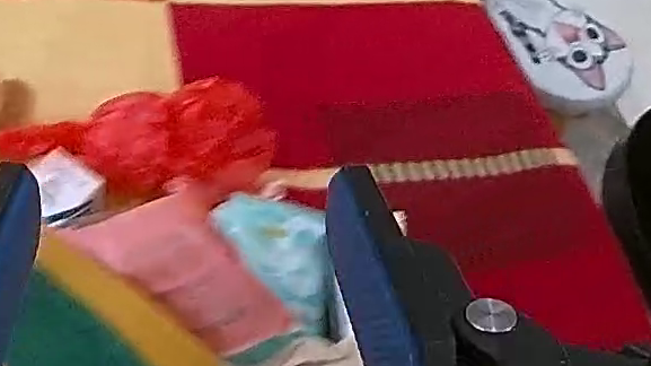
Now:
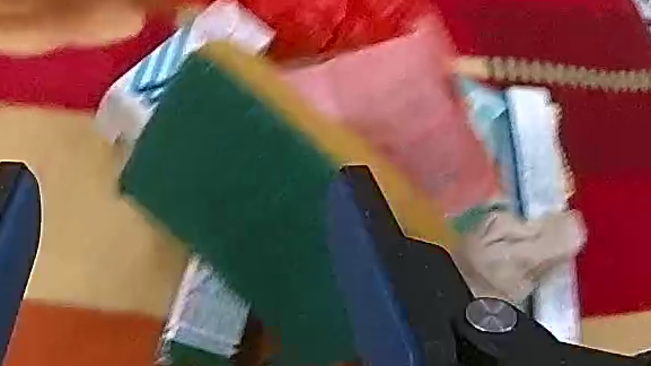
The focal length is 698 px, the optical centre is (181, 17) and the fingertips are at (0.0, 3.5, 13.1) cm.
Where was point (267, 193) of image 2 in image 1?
[78, 338]
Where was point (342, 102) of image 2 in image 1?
[122, 256]
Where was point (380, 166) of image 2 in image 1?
[161, 311]
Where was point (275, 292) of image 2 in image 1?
out of view
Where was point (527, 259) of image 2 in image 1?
out of view
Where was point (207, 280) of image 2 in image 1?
out of view
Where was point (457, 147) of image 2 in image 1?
[242, 285]
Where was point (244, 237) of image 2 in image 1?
out of view
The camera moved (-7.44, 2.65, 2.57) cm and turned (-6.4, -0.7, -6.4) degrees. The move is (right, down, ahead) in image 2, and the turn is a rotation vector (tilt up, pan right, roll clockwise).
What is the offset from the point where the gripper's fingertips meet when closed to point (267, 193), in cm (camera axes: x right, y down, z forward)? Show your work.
In image 1: (78, 338)
Lens distortion: too large to triangulate
Depth ≈ 19.6 cm
Right of the camera ≈ 2.5 cm
Down from the camera ≈ 5.1 cm
Offset = (right, down, depth) - fingertips = (2.5, 5.1, 19.6) - (0.0, 3.5, 13.1) = (2.5, 1.6, 6.5) cm
If I closed now, would that point be between the fingertips? no
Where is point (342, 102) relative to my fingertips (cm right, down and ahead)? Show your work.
In image 1: (122, 256)
Lens distortion: small
Corrected for the turn = (122, 256) rotated by (6.4, 0.7, 6.4) degrees = (111, 164)
Disparity in x = 111 - 342 = -231 px
Pixels from centre = 111 - 181 = -70 px
Depth = (focal length · move right - pixels from centre · move ahead) / disparity = (698 · (-7.44) - (-70) · 2.57) / (-231) = (-5193.12 - (-179.9)) / (-231) = -5013.22 / (-231) = 21.7 cm
Right of the camera = (x - centre x) · depth / focal length = (342 - 181) · 21.7 / 698 = 5.0 cm
Down from the camera = (y - centre y) · depth / focal length = (102 - 17) · 21.7 / 698 = 2.6 cm
Offset = (right, down, depth) - fingertips = (5.0, 2.6, 21.7) - (0.0, 3.5, 13.1) = (5.0, -0.9, 8.6) cm
If I closed now, would that point be between the fingertips? no
